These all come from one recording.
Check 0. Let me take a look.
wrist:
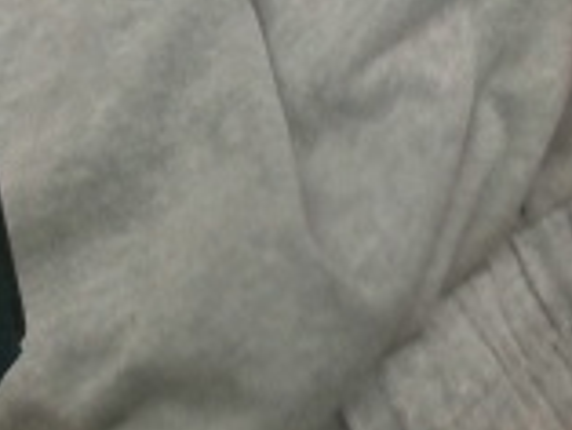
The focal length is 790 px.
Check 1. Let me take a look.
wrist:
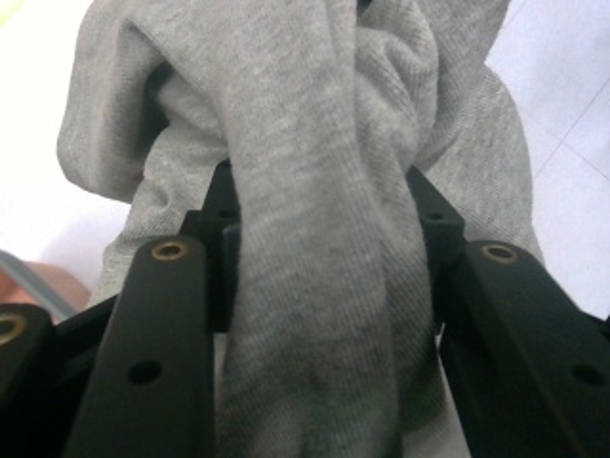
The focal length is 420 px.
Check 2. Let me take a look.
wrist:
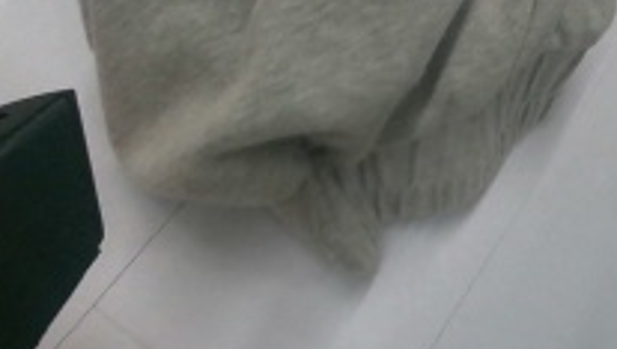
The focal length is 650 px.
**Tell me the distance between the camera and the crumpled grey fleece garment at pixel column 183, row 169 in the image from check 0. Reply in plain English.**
The depth of the crumpled grey fleece garment at pixel column 183, row 169 in the image from check 0 is 5.9 inches.

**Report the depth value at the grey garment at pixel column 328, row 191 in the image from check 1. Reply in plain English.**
From where the picture was taken, the grey garment at pixel column 328, row 191 in the image from check 1 is about 2.8 inches away.

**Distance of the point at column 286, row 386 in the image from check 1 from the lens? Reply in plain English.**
By my estimate, the point at column 286, row 386 in the image from check 1 is 2.7 inches from the camera.

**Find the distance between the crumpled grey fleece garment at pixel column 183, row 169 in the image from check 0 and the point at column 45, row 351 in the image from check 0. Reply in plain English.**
The actual distance between the crumpled grey fleece garment at pixel column 183, row 169 in the image from check 0 and the point at column 45, row 351 in the image from check 0 is close to 1.6 inches.

